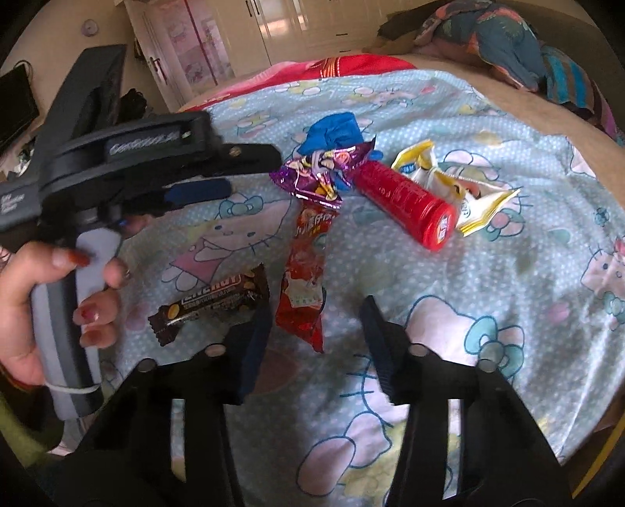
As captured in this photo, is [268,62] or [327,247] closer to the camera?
[327,247]

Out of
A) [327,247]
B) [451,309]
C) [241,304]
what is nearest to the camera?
[451,309]

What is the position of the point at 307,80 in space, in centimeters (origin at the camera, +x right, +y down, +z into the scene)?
(-1.1, -33.8, 40.1)

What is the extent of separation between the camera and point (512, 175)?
16.1cm

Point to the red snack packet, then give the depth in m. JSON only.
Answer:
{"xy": [306, 269], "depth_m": 0.129}

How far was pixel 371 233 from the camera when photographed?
0.518 ft

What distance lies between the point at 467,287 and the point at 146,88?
2.818 metres

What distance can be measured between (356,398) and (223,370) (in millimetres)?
65

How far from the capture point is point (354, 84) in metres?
0.379

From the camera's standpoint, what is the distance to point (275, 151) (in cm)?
13.6

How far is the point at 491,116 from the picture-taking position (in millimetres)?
204

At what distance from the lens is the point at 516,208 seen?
0.143 metres

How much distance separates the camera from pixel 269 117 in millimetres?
337

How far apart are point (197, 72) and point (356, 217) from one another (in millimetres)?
3729

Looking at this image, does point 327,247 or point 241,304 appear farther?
point 327,247

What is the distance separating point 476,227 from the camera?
0.136 metres

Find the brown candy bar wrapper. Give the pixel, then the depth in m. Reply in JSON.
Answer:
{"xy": [211, 304], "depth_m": 0.126}

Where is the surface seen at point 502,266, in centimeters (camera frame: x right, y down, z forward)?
(12.6, 1.2, 12.3)
